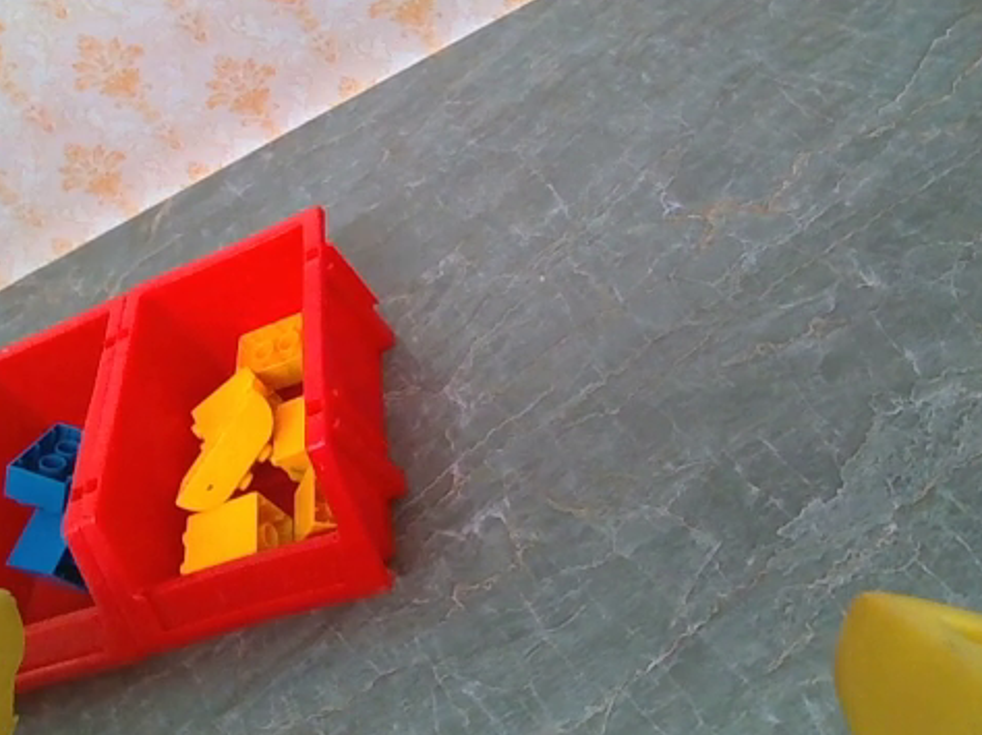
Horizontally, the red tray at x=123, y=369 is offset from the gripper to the left.
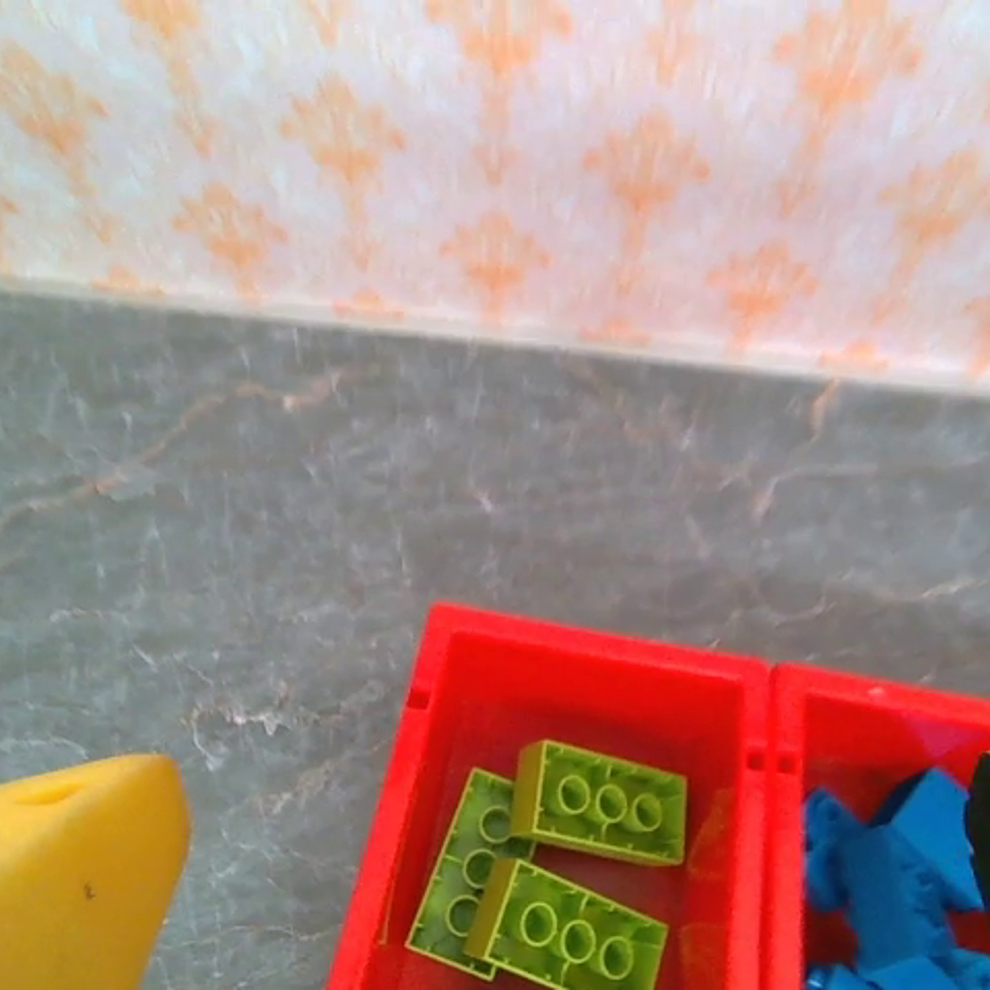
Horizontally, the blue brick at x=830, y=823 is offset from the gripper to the right.
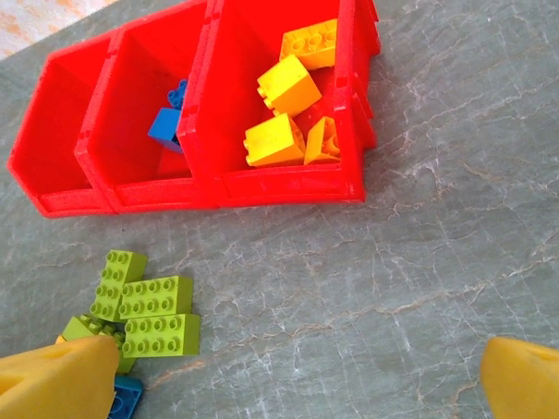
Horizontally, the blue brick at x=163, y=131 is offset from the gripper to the left.
